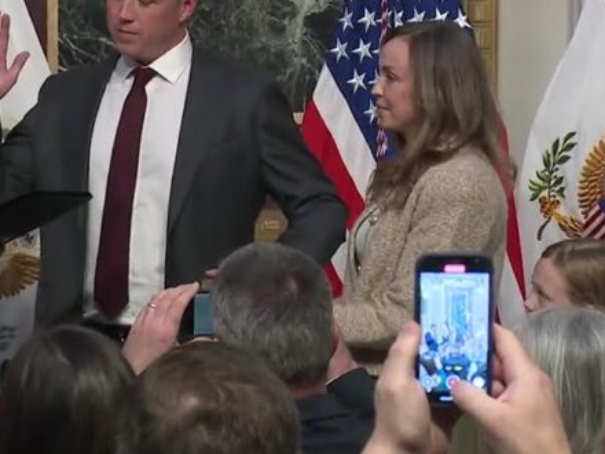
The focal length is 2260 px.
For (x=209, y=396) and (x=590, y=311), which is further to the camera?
(x=590, y=311)

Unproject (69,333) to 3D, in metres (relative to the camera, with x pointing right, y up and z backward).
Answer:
(-0.26, -0.12, -2.52)

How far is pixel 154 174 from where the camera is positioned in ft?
14.9

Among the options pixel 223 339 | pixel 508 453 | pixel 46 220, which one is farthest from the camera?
pixel 46 220

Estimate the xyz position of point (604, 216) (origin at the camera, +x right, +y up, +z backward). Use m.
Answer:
(0.72, 0.03, -5.46)

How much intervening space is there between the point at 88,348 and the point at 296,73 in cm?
355

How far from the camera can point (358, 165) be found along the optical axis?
5.54 m

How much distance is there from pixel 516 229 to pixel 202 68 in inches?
47.5

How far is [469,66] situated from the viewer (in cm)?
447

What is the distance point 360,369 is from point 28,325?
2.17 meters

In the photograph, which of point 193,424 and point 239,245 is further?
point 239,245

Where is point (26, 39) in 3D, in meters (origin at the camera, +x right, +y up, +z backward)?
(-0.68, 0.46, -5.53)

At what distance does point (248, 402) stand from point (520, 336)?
998 mm

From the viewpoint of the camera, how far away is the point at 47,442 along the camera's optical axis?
7.89 feet

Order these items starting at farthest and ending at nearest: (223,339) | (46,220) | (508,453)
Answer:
(46,220) → (223,339) → (508,453)

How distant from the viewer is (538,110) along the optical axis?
5.72 m

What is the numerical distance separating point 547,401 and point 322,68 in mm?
3801

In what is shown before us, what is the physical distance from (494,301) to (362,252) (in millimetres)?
1949

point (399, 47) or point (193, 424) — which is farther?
point (399, 47)

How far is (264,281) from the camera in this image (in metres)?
3.02

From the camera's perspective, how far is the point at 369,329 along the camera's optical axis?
170 inches

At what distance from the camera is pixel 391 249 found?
14.6ft

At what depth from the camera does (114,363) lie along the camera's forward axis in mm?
2464
